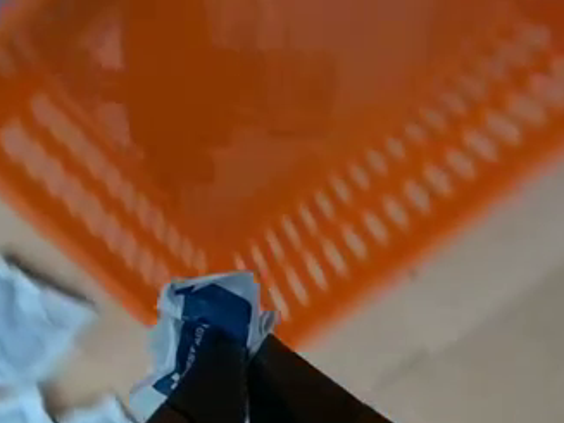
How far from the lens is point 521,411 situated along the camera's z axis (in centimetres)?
25.5

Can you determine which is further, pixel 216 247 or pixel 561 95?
pixel 216 247

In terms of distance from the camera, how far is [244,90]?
0.18 m

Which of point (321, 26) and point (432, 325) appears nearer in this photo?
point (321, 26)

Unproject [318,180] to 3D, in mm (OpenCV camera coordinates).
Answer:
(11, -10, 191)

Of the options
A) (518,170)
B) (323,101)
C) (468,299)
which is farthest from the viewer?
(468,299)

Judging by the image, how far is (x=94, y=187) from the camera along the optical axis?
0.502 ft

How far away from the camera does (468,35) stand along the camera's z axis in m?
0.18

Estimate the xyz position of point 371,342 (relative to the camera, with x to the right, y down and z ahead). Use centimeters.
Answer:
(3.5, 5.2, 22.6)

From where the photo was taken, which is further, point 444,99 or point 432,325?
point 432,325

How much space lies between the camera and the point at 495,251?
22.0 cm

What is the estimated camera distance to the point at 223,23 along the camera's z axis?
169 millimetres

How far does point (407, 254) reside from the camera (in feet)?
0.49

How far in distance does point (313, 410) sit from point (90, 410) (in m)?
0.17

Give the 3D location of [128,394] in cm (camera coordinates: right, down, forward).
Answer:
(-6.1, 7.3, 21.2)

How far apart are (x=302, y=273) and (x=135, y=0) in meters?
0.09

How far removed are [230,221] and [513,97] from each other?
0.09 metres

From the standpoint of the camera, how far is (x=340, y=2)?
0.17m

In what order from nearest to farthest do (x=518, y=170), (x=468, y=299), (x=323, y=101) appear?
(x=518, y=170) → (x=323, y=101) → (x=468, y=299)

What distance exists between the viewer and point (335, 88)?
183mm

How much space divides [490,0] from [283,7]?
2.43 inches

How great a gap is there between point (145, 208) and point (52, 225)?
49 mm

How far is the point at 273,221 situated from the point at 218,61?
55mm
